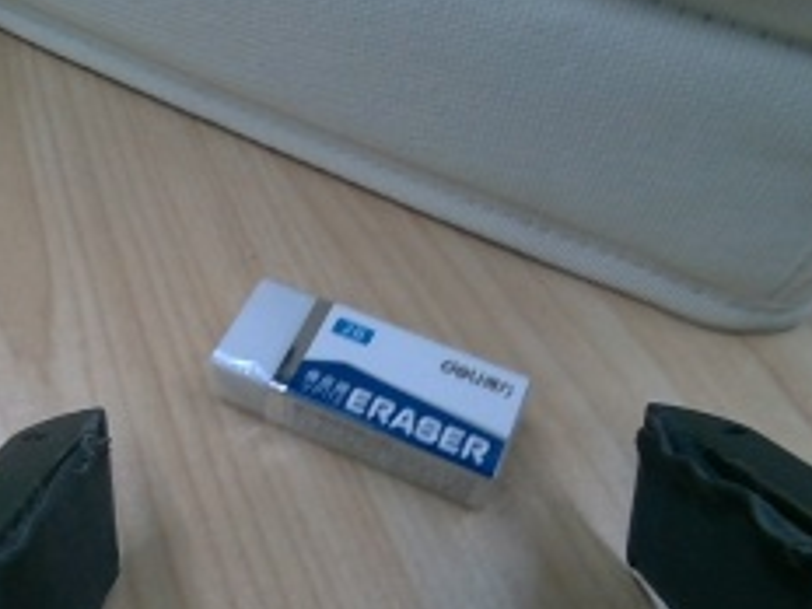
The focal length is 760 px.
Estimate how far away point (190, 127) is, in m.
0.147
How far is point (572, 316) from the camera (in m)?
0.127
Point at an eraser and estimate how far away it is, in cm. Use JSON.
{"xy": [351, 379], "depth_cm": 10.5}
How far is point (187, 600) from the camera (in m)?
0.102
